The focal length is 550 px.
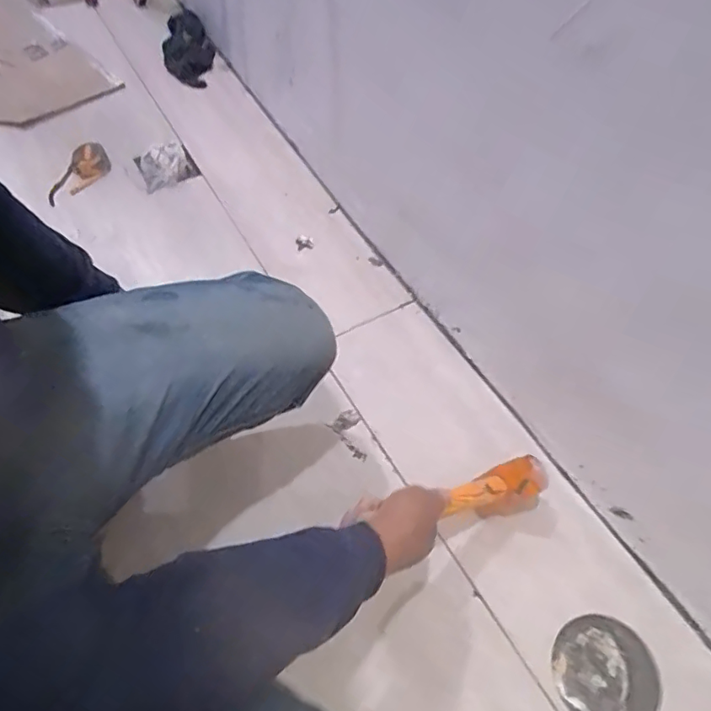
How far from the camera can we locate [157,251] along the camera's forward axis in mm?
1043

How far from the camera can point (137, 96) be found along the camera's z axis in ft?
4.192

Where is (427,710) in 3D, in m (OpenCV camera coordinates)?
(0.082, 0.401, 0.615)

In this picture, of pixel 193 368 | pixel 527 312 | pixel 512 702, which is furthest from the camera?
pixel 527 312

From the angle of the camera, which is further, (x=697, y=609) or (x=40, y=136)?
(x=40, y=136)

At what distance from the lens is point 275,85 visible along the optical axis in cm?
111.8

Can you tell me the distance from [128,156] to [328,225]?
0.447m

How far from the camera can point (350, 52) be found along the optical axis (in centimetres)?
83.7

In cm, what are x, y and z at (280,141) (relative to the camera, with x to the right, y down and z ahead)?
(-16.0, -46.0, 117.4)

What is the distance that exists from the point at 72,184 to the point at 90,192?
0.108ft

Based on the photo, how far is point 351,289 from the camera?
0.978 m

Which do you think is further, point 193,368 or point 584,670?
point 584,670

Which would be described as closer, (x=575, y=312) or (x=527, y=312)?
(x=575, y=312)

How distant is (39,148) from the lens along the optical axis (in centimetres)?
114.7

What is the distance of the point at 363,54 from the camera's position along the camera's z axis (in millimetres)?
813

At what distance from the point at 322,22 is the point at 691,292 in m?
0.697

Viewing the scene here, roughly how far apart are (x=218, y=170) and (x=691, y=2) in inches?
37.51

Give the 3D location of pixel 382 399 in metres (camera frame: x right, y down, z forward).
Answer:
(0.042, 0.068, 0.840)

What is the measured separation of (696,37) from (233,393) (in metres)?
0.430

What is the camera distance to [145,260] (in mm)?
1041

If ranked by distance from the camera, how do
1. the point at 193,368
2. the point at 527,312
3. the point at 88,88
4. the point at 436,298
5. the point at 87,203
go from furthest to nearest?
the point at 88,88, the point at 87,203, the point at 436,298, the point at 527,312, the point at 193,368

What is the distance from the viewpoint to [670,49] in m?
0.348

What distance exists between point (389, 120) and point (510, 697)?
0.793m
